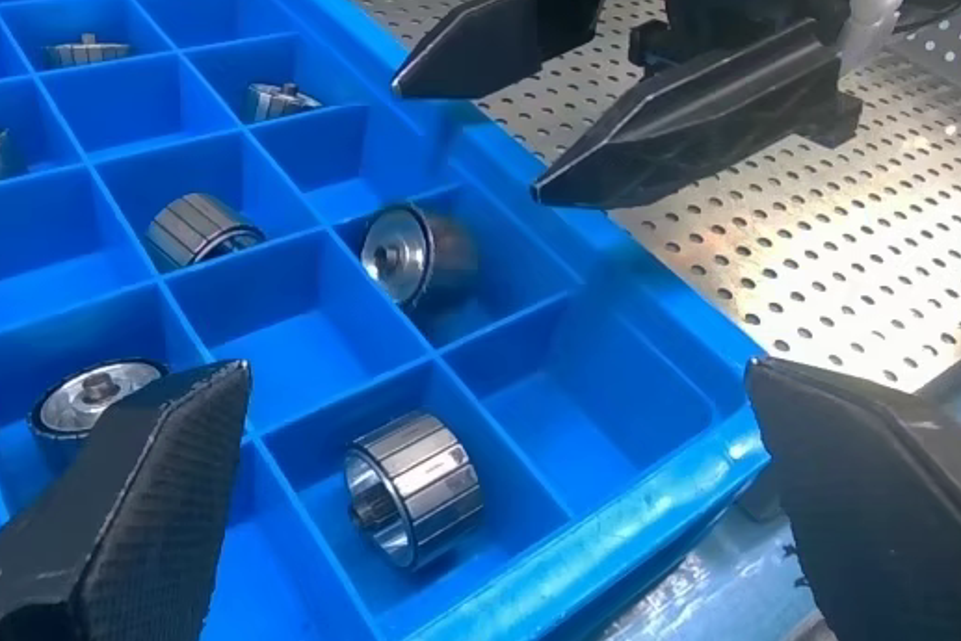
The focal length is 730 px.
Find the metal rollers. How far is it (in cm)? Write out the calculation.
Pixel: (413, 493)
Edges: (362, 530), (457, 439)
Size in pixels = sqrt((457 - 362)^2 + (530 - 439)^2) = 132 px
Actual size ≈ 3.4 cm
Distance = focal length * actual size / size in pixels = 730 * 3.4 / 132 = 18.8 cm
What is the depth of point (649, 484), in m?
0.162
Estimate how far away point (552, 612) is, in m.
0.138
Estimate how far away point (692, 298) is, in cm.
20.0
